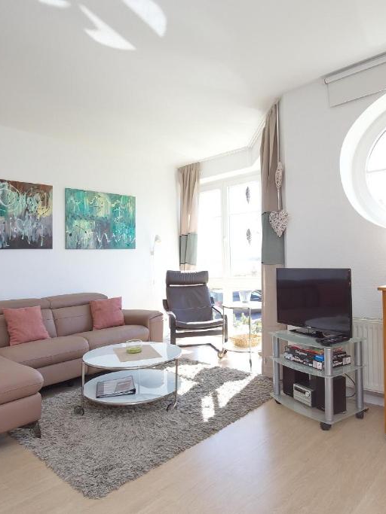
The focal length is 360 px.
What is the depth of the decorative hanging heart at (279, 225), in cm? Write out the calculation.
Endpoints: (279, 210), (279, 237)
Real size ≈ 26.4 cm
Size in the image = 237 − 210 = 27 px
Distance from the camera = focal length × real size / size in the image = 360 × 26.4 / 27 = 352.0 cm
